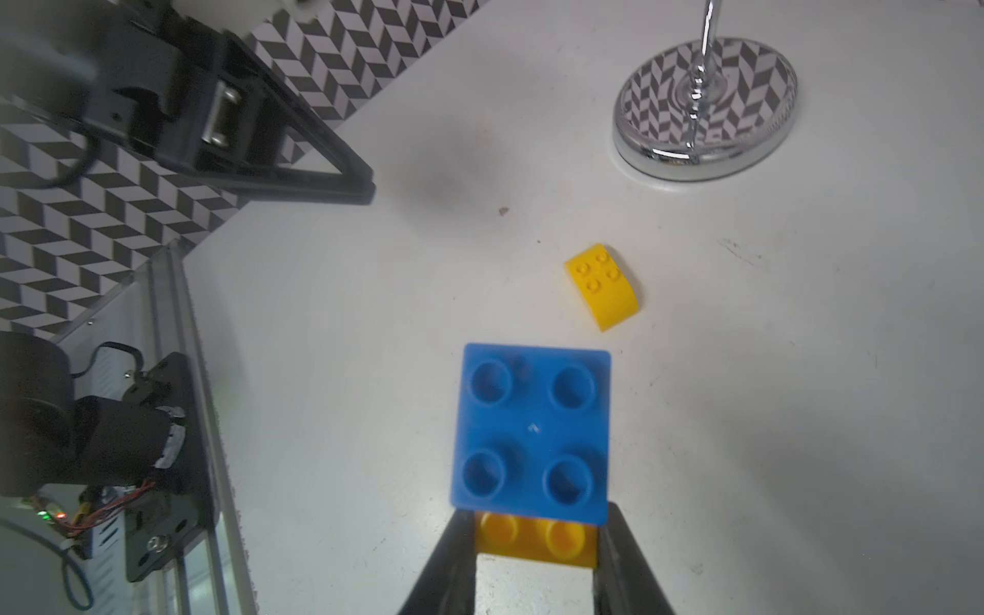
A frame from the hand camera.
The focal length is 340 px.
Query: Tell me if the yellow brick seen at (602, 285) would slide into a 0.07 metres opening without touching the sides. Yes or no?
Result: yes
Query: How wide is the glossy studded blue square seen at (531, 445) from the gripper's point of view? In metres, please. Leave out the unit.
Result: 0.030
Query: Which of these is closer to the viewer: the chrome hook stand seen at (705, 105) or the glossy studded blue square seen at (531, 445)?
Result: glossy studded blue square
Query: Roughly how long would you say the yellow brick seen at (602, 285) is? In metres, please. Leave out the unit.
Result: 0.052
